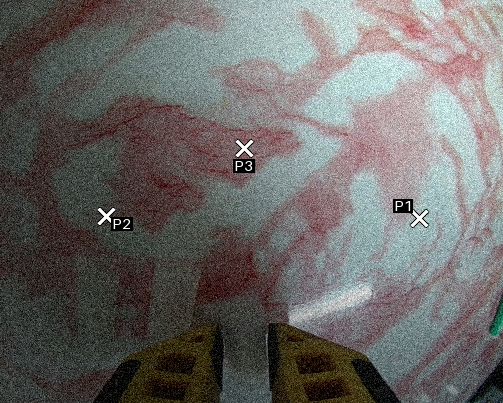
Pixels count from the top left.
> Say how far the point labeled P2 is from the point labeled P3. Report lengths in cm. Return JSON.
{"estimate_cm": 5.3}
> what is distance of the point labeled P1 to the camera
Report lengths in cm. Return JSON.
{"estimate_cm": 10.6}
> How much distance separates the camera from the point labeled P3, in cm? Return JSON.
{"estimate_cm": 8.8}
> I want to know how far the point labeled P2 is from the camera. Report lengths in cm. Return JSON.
{"estimate_cm": 8.3}
